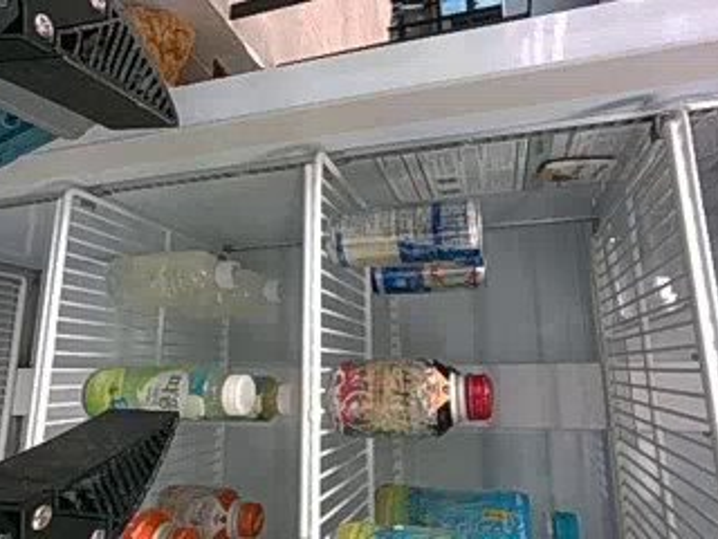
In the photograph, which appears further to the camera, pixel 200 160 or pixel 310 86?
pixel 200 160

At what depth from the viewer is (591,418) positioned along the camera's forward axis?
620 millimetres

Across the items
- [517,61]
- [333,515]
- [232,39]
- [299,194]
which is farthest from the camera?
[232,39]

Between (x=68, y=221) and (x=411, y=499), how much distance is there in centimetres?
46.1

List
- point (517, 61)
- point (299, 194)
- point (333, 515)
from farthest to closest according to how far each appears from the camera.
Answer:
point (299, 194)
point (333, 515)
point (517, 61)

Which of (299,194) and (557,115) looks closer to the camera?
(557,115)

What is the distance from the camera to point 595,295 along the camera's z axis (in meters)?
0.647

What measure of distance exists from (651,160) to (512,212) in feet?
0.738

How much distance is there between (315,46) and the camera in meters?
2.012

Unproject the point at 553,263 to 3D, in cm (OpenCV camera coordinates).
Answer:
(27.0, -0.8, 67.9)

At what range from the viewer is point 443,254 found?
411mm

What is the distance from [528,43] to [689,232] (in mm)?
170

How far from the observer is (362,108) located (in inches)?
14.97

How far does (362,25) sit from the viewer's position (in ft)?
9.131

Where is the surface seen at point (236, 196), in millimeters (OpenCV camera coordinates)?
(-140, -83, 555)

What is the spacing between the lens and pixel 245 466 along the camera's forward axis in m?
0.754

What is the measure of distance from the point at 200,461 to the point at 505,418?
0.465 metres

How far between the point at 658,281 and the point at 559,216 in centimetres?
22.7

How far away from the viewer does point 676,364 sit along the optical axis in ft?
1.388

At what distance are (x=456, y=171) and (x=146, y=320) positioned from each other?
420 millimetres

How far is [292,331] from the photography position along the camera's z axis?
2.541 ft

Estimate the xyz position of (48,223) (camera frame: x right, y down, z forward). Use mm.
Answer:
(-418, -62, 647)
